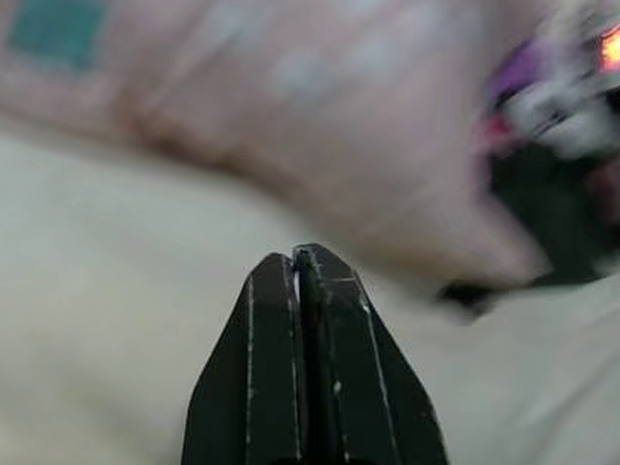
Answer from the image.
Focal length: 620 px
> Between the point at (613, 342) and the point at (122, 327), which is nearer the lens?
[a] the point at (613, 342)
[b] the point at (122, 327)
[b]
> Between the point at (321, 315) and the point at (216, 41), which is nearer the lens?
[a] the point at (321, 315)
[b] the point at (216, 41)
[a]
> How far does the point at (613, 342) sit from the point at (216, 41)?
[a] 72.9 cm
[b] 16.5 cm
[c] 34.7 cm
[b]
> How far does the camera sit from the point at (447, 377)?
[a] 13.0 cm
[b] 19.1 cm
[b]
